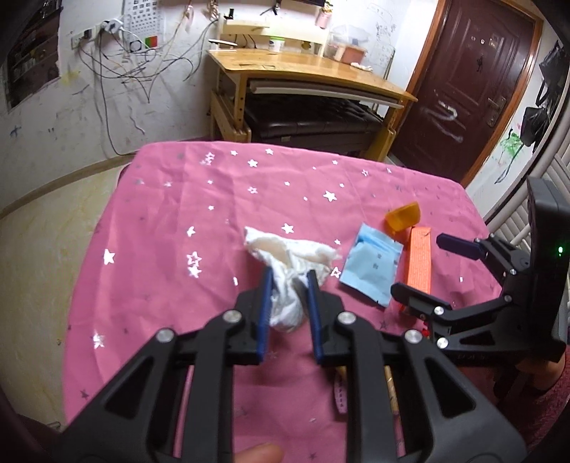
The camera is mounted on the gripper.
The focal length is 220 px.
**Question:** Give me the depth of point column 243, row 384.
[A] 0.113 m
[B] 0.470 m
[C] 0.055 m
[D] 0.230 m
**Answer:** [A] 0.113 m

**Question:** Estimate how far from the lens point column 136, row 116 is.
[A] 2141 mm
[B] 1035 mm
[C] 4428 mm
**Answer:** [B] 1035 mm

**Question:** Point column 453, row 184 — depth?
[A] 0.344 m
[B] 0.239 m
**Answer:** [A] 0.344 m

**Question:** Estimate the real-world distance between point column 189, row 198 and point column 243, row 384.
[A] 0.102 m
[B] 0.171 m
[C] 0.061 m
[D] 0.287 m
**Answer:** [B] 0.171 m

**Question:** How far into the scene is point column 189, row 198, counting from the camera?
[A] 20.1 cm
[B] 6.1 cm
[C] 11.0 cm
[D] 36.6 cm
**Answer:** [A] 20.1 cm

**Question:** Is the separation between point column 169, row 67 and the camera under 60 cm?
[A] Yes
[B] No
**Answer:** [B] No

